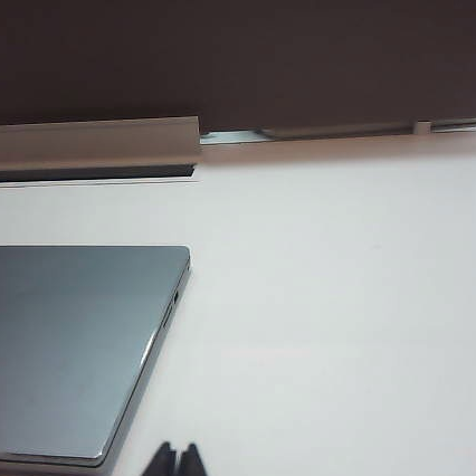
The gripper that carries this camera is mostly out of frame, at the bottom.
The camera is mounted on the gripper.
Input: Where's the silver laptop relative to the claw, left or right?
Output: left
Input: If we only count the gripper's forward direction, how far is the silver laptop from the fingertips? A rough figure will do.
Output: 192 millimetres
